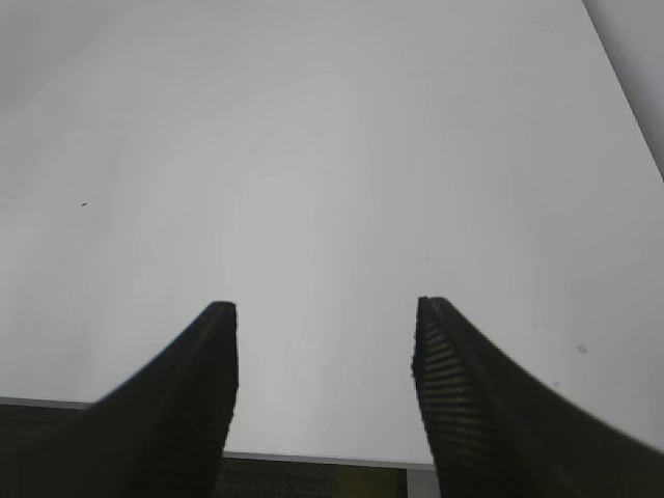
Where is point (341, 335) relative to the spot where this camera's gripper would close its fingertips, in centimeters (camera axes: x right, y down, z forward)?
(0.6, 5.2, 25.2)

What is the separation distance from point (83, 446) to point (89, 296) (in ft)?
1.154

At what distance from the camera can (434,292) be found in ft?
1.305

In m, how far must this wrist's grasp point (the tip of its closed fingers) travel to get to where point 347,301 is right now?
0.271

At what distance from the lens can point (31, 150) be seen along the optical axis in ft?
1.531

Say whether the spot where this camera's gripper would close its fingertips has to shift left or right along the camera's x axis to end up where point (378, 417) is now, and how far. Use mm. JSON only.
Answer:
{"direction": "right", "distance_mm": 30}

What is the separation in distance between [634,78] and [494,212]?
0.277 m

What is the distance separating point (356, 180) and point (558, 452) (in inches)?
16.01

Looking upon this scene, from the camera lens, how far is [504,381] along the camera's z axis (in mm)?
83

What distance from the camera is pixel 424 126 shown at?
508 millimetres

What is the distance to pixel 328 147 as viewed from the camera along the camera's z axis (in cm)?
48.6

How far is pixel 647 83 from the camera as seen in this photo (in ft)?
1.805

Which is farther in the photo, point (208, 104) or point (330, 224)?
point (208, 104)

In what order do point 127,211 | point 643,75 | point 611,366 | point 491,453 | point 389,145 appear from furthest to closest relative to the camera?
point 643,75, point 389,145, point 127,211, point 611,366, point 491,453

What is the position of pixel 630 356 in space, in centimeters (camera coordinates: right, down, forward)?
(21.4, 9.2, 37.2)

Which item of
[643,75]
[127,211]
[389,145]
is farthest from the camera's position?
[643,75]

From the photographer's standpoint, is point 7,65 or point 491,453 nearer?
point 491,453

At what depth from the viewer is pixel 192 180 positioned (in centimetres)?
45.6

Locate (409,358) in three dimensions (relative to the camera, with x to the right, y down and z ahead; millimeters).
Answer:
(53, 92, 365)

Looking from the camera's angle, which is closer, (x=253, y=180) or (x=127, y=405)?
(x=127, y=405)

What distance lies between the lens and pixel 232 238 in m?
0.421

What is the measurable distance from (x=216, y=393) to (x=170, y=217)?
0.353 metres

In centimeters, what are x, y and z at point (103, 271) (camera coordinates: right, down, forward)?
(-17.9, 3.2, 39.7)

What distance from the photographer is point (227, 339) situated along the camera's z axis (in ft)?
0.348

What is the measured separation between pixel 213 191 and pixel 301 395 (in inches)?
7.79

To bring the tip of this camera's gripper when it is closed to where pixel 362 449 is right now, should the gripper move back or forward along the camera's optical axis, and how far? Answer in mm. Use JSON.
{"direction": "forward", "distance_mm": 207}

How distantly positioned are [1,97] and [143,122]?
148mm
